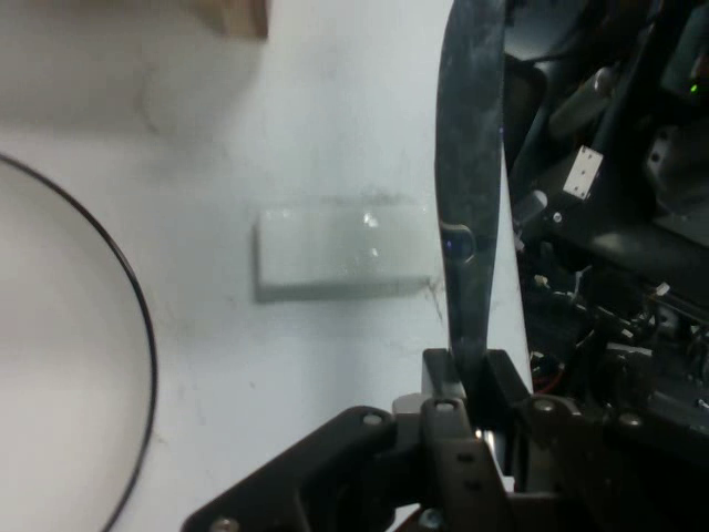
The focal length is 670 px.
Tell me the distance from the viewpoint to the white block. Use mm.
I'd estimate 264 mm.
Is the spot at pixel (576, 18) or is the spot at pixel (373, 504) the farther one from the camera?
The spot at pixel (576, 18) is more distant.
